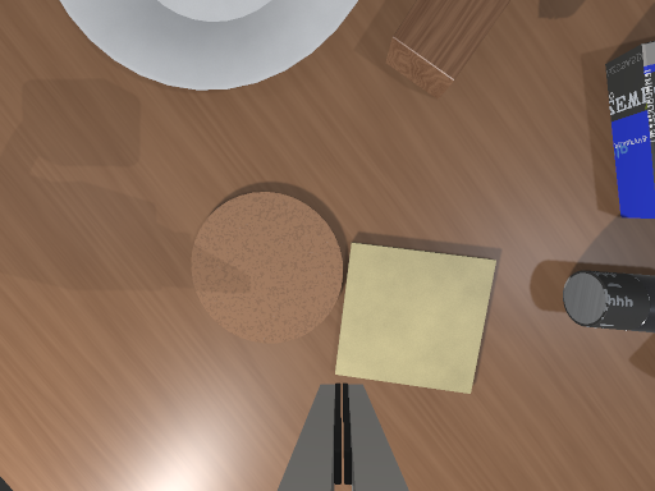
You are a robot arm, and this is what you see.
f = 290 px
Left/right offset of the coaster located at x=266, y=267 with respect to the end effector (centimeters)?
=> I'd say 5.0 centimeters left.
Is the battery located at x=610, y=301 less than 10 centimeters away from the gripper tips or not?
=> No.
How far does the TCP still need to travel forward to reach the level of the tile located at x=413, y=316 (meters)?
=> Around 0.089 meters to go.
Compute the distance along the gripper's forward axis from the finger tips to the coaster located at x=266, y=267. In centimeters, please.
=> About 9.2 centimeters along the axis.
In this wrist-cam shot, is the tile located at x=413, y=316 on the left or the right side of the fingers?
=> Confirmed: right.
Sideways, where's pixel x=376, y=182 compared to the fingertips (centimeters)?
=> Roughly 2.3 centimeters right.
